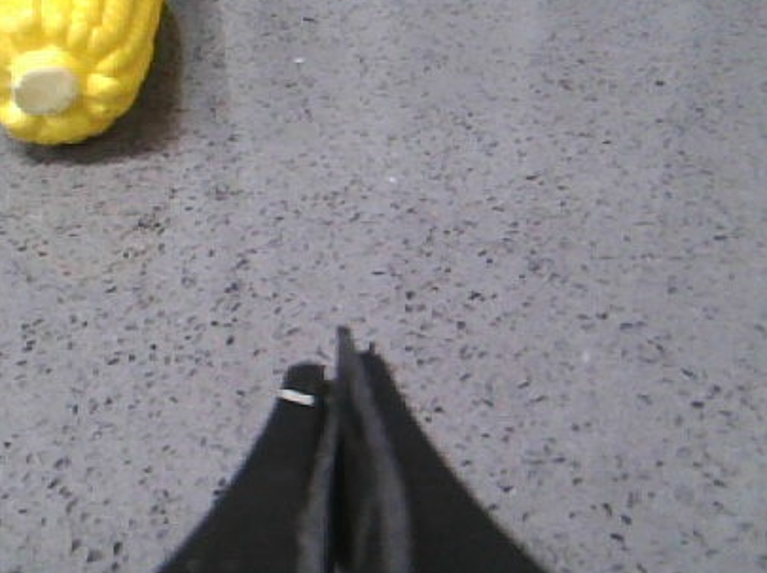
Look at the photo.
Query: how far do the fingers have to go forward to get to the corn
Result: about 14.6 cm
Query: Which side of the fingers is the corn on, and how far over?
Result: 7.3 cm to the left
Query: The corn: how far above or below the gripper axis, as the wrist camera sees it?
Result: 2.0 cm up
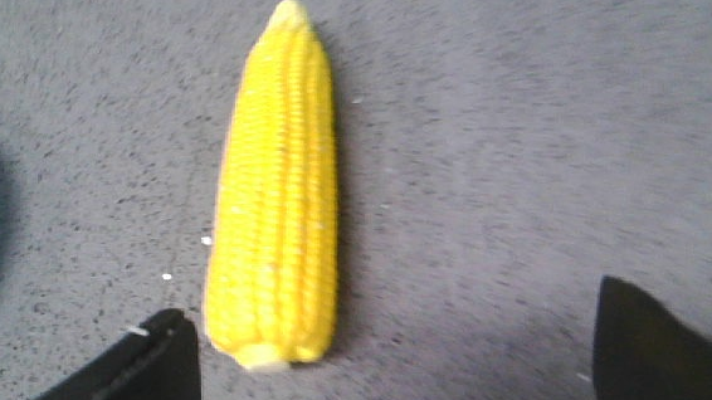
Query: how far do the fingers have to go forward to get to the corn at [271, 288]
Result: about 9.7 cm
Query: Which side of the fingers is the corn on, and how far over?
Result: 4.6 cm to the left
